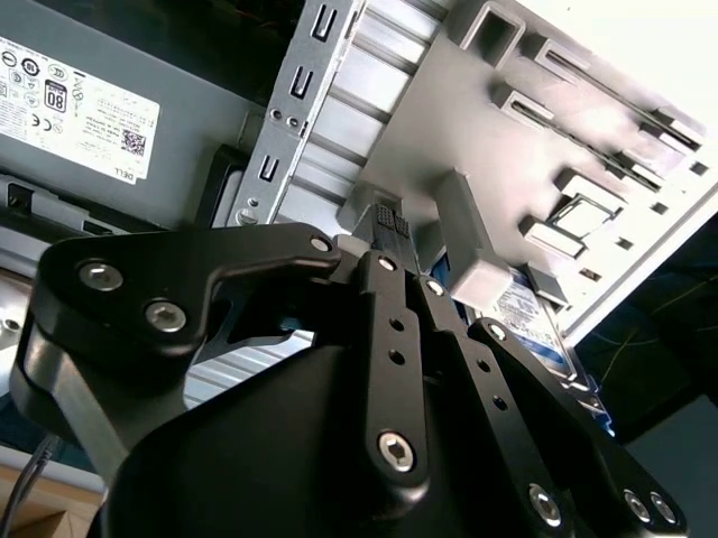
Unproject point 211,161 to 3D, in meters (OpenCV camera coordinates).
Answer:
(-0.062, -0.045, 0.189)

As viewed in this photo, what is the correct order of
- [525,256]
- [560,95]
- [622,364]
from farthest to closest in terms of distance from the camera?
[622,364]
[525,256]
[560,95]

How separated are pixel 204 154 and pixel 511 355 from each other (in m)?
0.155

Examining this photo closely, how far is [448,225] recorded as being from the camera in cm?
31.6

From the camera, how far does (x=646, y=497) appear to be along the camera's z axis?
0.082m

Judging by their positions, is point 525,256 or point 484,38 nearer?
point 484,38

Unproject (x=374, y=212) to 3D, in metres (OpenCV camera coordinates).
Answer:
(0.006, -0.020, 0.164)

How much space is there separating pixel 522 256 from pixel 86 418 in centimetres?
37.9

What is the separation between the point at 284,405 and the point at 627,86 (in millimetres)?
352

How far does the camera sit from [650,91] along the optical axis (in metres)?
0.319

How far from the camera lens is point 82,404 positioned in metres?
0.069

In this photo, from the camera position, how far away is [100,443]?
6.6 centimetres

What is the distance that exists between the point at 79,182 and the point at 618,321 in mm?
1597

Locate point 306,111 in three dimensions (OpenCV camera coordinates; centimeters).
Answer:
(-2.0, -6.0, 17.1)

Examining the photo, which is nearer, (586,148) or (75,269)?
(75,269)

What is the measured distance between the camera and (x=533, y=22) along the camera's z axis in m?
0.299

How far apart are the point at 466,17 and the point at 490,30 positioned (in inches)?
0.79

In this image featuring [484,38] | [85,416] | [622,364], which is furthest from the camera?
[622,364]

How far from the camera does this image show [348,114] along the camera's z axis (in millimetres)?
340

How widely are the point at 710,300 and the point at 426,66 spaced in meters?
1.529

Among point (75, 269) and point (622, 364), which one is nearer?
point (75, 269)

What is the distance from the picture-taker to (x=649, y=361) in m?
1.536

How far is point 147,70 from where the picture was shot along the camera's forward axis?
17.9cm
